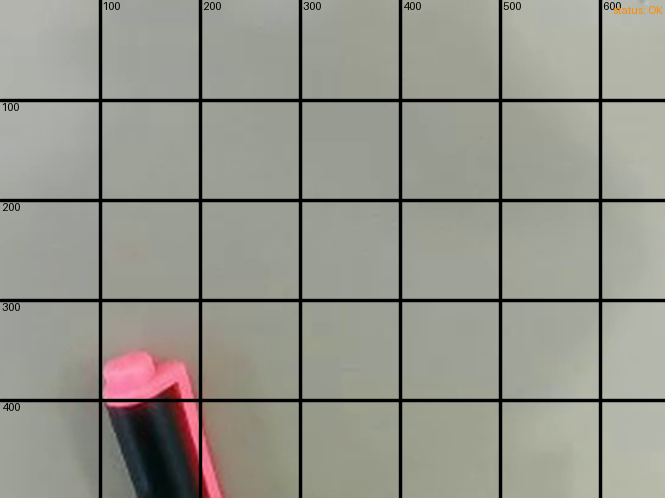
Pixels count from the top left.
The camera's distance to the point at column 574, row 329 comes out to 14.5 cm.
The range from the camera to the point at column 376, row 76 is 13.1 cm.
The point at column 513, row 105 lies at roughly 13.4 cm from the camera.
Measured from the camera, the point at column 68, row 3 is 12.4 cm away.
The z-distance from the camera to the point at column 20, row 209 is 13.1 cm.
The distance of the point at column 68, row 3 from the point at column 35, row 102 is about 1.6 cm.
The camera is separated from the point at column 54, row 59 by 12.6 cm.
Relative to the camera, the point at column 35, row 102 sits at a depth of 12.7 cm.
